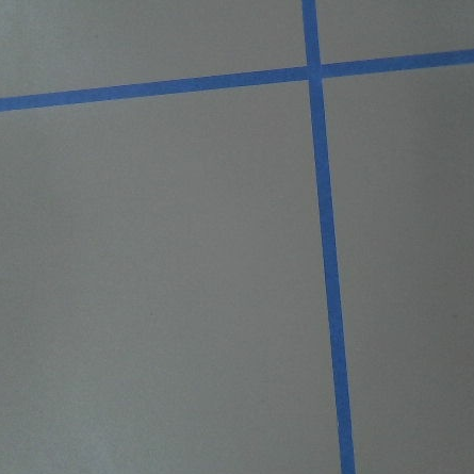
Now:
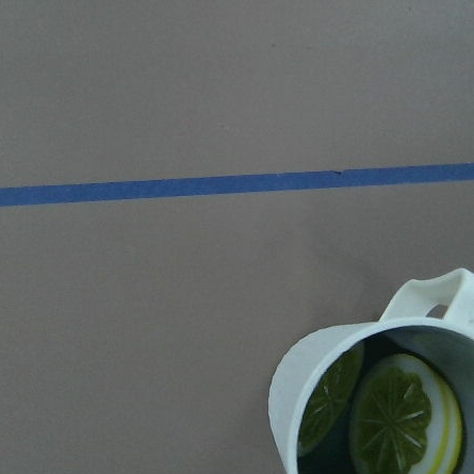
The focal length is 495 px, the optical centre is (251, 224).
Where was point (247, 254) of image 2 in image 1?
out of view
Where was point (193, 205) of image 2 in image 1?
out of view
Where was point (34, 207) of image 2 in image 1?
[460, 67]
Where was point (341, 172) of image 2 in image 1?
out of view
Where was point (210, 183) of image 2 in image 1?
out of view
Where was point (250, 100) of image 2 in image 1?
out of view
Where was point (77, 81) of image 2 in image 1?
out of view
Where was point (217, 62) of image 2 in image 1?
out of view
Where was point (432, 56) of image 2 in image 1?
out of view
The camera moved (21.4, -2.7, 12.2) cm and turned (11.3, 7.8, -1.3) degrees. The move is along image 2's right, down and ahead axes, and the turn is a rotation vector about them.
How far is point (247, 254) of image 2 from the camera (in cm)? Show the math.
Match in image 1: out of view, so can't triangulate
Estimated depth ~ 26.3 cm
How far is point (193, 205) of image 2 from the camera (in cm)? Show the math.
Match in image 1: out of view, so can't triangulate
Estimated depth ~ 26.6 cm
